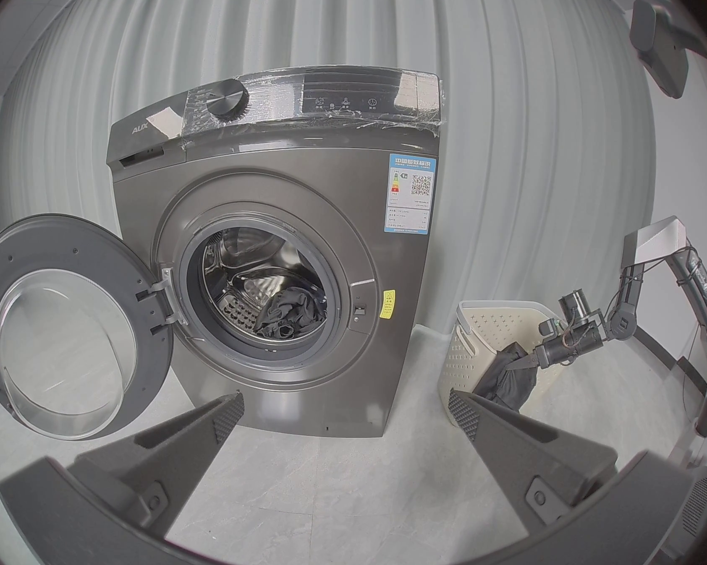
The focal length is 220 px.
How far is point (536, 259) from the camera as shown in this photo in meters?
0.923

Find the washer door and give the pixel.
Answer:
[66,334]

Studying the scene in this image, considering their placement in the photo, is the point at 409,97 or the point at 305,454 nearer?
the point at 409,97

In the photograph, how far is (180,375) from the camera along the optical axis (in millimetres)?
463

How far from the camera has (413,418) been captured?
64.9 centimetres

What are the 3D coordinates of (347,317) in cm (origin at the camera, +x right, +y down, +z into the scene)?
(-1.0, 6.2, 38.2)

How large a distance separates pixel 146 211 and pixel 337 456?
75.5cm

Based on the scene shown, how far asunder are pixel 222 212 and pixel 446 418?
85.8 centimetres

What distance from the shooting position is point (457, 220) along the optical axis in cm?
86.9

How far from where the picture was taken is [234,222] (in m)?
0.305

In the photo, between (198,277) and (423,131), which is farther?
(198,277)

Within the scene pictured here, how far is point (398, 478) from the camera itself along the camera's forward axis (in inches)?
18.34

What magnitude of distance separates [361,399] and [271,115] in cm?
56.8

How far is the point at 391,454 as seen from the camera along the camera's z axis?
0.534 m

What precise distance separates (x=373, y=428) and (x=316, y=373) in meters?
0.281

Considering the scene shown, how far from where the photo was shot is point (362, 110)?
23.3 centimetres

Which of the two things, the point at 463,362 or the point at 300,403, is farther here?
the point at 463,362

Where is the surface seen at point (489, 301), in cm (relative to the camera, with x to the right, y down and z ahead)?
(45.8, 6.4, 66.5)
